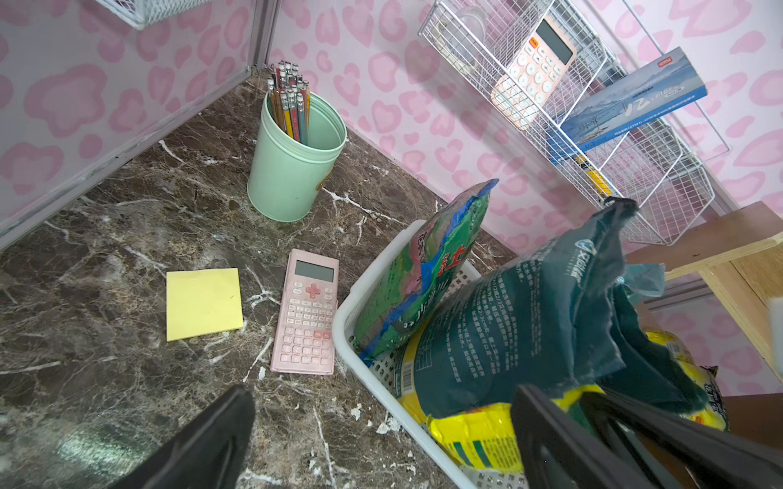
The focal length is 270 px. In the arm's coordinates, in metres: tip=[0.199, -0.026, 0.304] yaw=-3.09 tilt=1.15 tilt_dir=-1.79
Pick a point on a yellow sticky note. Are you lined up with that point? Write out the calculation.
Yellow sticky note: at (202, 292)
Spot straight below the gripper: (247, 431)
Error right in the picture ≈ -0.087 m
Error up in the picture ≈ 0.134 m
Picture right, in the arm's axes = (cos(yaw), sin(yaw)) = (cos(-3.09), sin(-3.09)) = (-0.999, -0.052)
Picture up, in the arm's axes = (-sin(yaw), cos(yaw)) = (0.052, -0.999)
Move = error right * picture right + error up * picture up = -0.087 * (-0.999, -0.052) + 0.134 * (0.052, -0.999) = (0.094, -0.129) m
Goal = tip + move = (0.199, -0.026) + (0.094, -0.129) = (0.293, -0.155) m
Distance to move = sqrt(0.094^2 + (-0.129)^2) = 0.160 m
Lined up (within 0.02 m)? 0.160 >= 0.02, so no
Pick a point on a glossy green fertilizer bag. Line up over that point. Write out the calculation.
Glossy green fertilizer bag: at (411, 287)
Spot straight below the gripper: (247, 431)
Error right in the picture ≈ 0.102 m
Error up in the picture ≈ 0.113 m
Picture right, in the arm's axes = (cos(yaw), sin(yaw)) = (cos(-3.09), sin(-3.09)) = (-0.999, -0.052)
Picture up, in the arm's axes = (-sin(yaw), cos(yaw)) = (0.052, -0.999)
Move = error right * picture right + error up * picture up = 0.102 * (-0.999, -0.052) + 0.113 * (0.052, -0.999) = (-0.096, -0.118) m
Goal = tip + move = (0.199, -0.026) + (-0.096, -0.118) = (0.103, -0.144) m
Distance to move = sqrt((-0.096)^2 + (-0.118)^2) = 0.152 m
Already lined up (within 0.02 m)? 0.152 >= 0.02, so no
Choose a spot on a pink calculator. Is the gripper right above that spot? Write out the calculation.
Pink calculator: at (303, 353)
Spot straight below the gripper: (247, 431)
Error right in the picture ≈ 0.044 m
Error up in the picture ≈ 0.080 m
Picture right, in the arm's axes = (cos(yaw), sin(yaw)) = (cos(-3.09), sin(-3.09)) = (-0.999, -0.052)
Picture up, in the arm's axes = (-sin(yaw), cos(yaw)) = (0.052, -0.999)
Move = error right * picture right + error up * picture up = 0.044 * (-0.999, -0.052) + 0.080 * (0.052, -0.999) = (-0.040, -0.082) m
Goal = tip + move = (0.199, -0.026) + (-0.040, -0.082) = (0.159, -0.108) m
Distance to move = sqrt((-0.040)^2 + (-0.082)^2) = 0.091 m
Lined up (within 0.02 m)? 0.091 >= 0.02, so no
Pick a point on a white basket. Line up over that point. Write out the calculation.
White basket: at (355, 299)
Spot straight below the gripper: (247, 431)
Error right in the picture ≈ 0.072 m
Error up in the picture ≈ 0.122 m
Picture right, in the arm's axes = (cos(yaw), sin(yaw)) = (cos(-3.09), sin(-3.09)) = (-0.999, -0.052)
Picture up, in the arm's axes = (-sin(yaw), cos(yaw)) = (0.052, -0.999)
Move = error right * picture right + error up * picture up = 0.072 * (-0.999, -0.052) + 0.122 * (0.052, -0.999) = (-0.066, -0.126) m
Goal = tip + move = (0.199, -0.026) + (-0.066, -0.126) = (0.133, -0.152) m
Distance to move = sqrt((-0.066)^2 + (-0.126)^2) = 0.142 m
Already lined up (within 0.02 m)? 0.142 >= 0.02, so no
